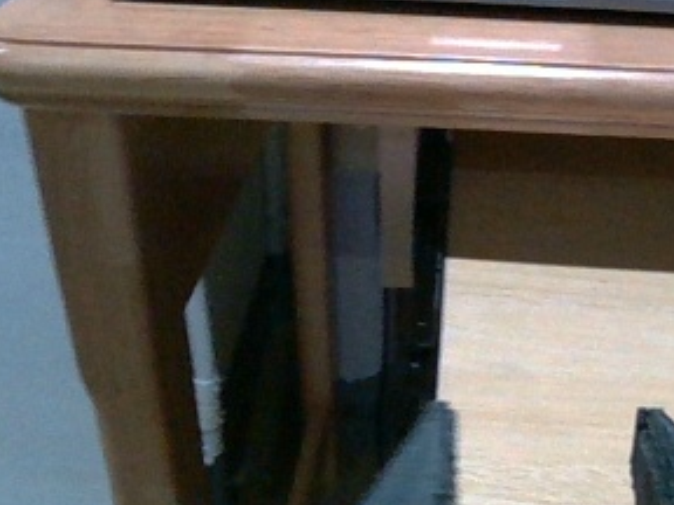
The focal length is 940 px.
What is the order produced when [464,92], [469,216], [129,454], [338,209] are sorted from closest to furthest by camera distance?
[464,92] < [469,216] < [129,454] < [338,209]

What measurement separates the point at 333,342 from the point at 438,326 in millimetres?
719

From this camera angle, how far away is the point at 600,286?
338 mm

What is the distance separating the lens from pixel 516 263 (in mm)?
352

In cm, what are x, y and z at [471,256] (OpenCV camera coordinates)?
(5.2, 0.1, 35.5)

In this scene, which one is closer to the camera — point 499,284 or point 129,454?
point 499,284

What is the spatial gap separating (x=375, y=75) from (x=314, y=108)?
0.024m

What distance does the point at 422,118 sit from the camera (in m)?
0.320

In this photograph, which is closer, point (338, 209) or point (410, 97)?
point (410, 97)

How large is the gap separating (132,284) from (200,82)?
0.108 m

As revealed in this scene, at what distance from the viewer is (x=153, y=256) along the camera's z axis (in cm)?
40.1

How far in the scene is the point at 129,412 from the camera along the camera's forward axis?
1.414 feet

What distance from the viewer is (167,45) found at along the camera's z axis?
32.3 cm

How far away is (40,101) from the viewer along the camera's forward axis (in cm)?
33.4

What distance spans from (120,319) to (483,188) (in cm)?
16.2

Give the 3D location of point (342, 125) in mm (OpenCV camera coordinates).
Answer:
(3, -44, 328)

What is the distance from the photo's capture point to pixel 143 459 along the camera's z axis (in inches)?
17.56

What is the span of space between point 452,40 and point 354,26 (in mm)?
36

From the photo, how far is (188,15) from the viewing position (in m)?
0.347

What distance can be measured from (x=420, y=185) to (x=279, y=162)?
2.546ft

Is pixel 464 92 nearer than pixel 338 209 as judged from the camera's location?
Yes

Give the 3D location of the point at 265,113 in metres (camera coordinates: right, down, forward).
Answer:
(-0.024, -0.048, 0.327)

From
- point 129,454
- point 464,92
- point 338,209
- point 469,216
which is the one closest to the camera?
point 464,92
